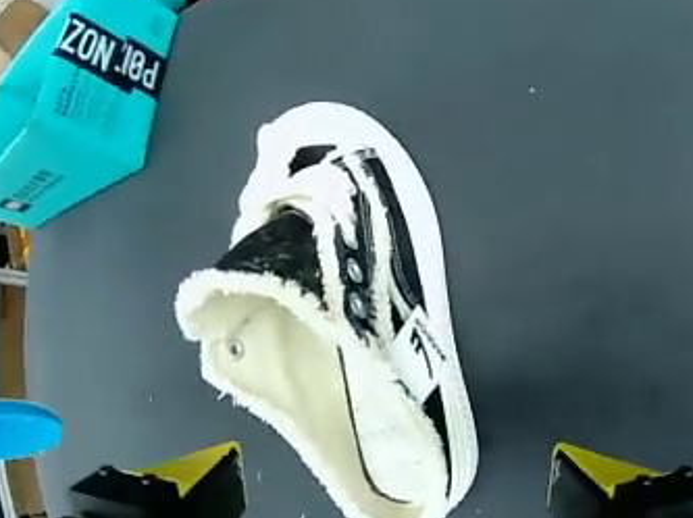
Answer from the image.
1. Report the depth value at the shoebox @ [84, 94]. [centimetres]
35.5
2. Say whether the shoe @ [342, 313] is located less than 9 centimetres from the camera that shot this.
No
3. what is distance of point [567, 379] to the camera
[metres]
0.206
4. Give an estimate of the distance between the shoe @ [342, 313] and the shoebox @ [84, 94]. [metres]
0.372
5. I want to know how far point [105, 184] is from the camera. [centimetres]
45.4
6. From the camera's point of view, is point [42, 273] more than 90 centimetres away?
No
